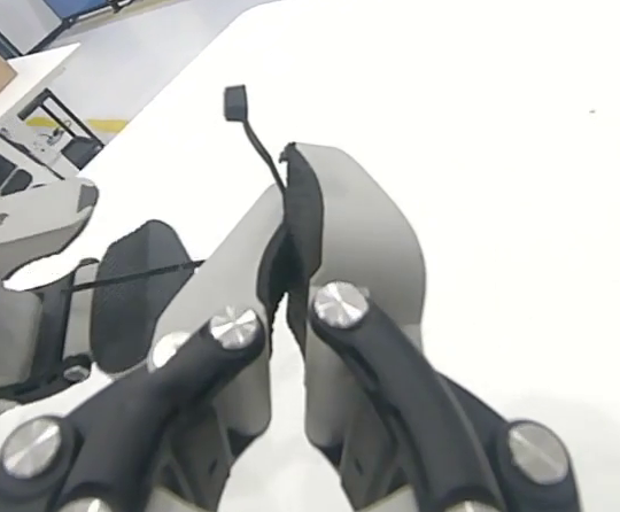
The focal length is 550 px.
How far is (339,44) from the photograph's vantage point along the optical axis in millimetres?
485

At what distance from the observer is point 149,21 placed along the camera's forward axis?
3.186 metres

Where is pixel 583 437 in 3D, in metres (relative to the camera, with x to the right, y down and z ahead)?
(0.099, 0.063, 0.197)

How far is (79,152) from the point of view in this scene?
212.7cm

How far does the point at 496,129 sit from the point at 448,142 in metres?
0.030

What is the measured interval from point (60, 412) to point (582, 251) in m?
0.336

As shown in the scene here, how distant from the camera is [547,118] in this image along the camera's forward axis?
297 mm

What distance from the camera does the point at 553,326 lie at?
0.226 m

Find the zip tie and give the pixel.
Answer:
[233, 102]

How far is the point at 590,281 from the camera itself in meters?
0.229

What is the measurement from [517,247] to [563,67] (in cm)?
13.8

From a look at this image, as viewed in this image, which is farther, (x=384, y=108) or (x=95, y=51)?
(x=95, y=51)

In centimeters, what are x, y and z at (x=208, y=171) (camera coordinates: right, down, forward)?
(-8.9, -8.1, 46.8)

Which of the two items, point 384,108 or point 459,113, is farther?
point 384,108

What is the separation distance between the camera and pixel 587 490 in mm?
187

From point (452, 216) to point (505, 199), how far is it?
0.029m

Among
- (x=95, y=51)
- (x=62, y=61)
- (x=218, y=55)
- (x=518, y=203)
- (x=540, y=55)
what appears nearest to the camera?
(x=518, y=203)

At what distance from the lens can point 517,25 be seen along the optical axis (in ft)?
1.187
